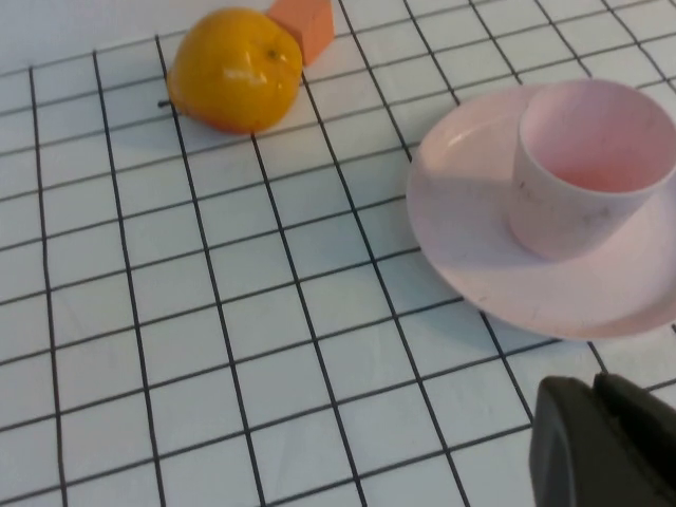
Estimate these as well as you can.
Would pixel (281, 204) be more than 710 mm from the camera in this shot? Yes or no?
no
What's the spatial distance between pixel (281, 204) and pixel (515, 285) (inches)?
About 6.1 in.
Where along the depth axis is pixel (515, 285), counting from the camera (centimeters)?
Depth: 37.4 cm.
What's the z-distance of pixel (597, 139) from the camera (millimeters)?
Approximately 362 mm.
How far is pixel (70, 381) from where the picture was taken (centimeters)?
Somewhere near 35.9 cm.
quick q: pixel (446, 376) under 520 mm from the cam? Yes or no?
yes
